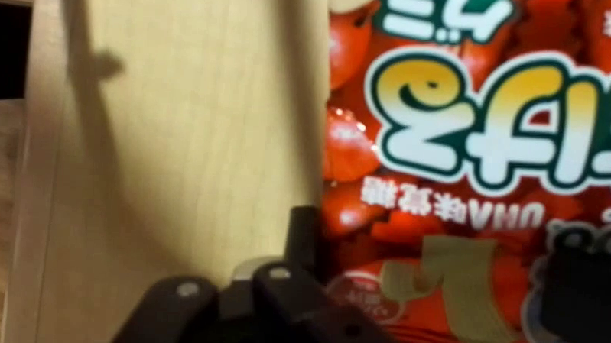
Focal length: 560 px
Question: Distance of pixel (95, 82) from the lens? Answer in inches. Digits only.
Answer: 7.2

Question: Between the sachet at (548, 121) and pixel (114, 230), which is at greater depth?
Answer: pixel (114, 230)

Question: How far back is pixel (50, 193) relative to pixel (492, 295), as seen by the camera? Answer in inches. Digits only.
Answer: 2.3

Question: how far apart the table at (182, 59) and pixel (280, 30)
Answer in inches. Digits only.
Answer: 1.3

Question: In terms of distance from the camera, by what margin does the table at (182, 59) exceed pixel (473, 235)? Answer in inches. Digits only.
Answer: 1.4

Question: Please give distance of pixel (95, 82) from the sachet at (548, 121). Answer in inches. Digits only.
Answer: 5.4

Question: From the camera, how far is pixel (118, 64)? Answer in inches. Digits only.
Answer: 7.1

